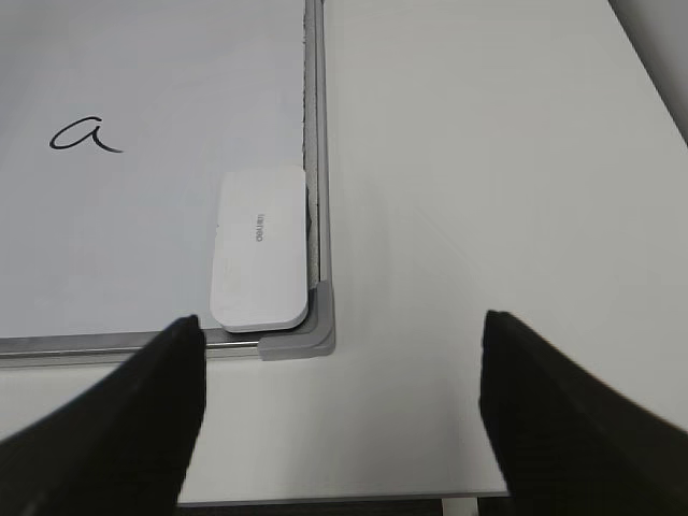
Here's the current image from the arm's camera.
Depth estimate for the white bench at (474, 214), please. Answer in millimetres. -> Roughly 400 millimeters.
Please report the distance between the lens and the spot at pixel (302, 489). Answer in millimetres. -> The camera is 297 millimeters from the spot at pixel (302, 489).
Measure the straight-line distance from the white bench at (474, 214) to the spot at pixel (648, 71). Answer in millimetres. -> ~264 millimeters
